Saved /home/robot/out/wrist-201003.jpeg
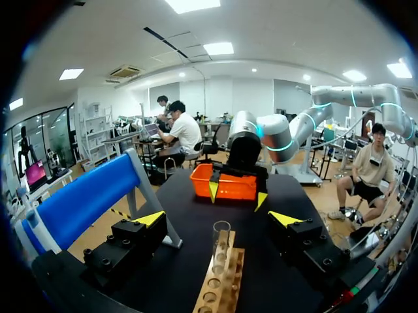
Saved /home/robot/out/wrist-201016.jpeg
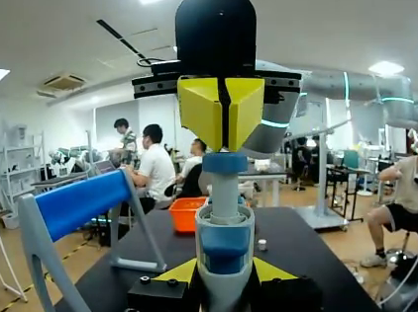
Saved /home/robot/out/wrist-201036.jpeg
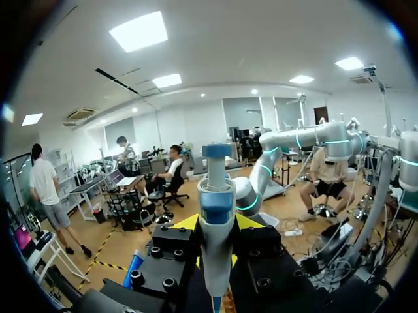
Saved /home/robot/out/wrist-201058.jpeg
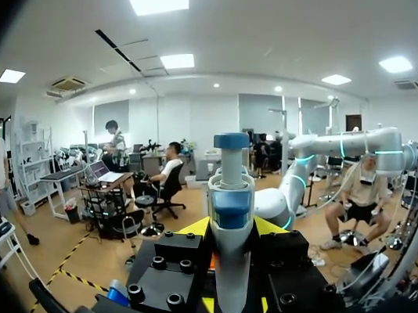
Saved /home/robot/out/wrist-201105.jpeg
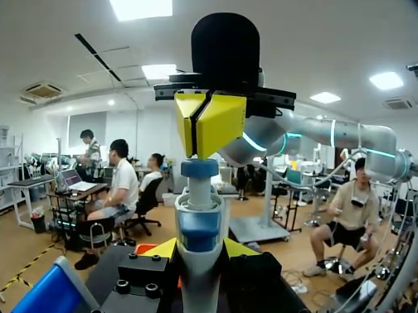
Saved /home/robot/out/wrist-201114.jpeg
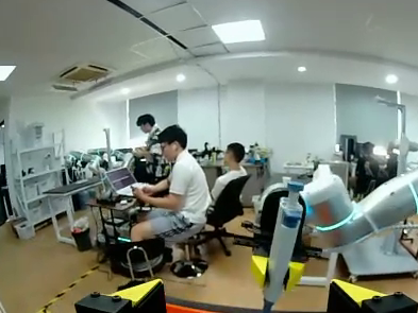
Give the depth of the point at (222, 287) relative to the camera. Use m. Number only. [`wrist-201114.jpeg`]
1.67
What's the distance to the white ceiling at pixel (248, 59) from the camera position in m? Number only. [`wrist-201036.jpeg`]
2.09
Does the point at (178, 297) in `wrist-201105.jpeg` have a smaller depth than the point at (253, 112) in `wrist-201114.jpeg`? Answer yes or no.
yes
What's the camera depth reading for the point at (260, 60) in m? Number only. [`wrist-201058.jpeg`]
2.68
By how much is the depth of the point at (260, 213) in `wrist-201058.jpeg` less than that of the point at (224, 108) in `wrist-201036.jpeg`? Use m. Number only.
4.91
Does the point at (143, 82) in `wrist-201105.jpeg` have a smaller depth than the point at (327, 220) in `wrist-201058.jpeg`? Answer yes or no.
no
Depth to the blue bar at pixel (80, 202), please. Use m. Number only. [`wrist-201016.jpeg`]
0.29
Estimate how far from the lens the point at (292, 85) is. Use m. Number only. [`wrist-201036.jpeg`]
3.68
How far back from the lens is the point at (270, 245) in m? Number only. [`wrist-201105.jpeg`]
2.02
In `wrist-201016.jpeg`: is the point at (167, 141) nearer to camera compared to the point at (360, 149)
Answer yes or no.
no
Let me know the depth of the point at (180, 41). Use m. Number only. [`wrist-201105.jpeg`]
1.94
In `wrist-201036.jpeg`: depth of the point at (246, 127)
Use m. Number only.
5.58
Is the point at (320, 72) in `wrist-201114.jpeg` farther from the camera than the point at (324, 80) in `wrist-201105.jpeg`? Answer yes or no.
yes
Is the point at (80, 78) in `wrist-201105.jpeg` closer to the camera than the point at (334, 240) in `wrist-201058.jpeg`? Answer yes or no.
no
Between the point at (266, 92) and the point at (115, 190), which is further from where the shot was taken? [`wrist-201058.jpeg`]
point at (266, 92)
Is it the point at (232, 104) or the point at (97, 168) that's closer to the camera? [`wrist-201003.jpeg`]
point at (97, 168)
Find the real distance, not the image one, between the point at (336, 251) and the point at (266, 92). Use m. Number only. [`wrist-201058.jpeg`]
4.90
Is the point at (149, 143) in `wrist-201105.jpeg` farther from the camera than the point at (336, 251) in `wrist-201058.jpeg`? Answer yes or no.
yes
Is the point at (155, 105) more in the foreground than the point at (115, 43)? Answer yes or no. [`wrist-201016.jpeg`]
no
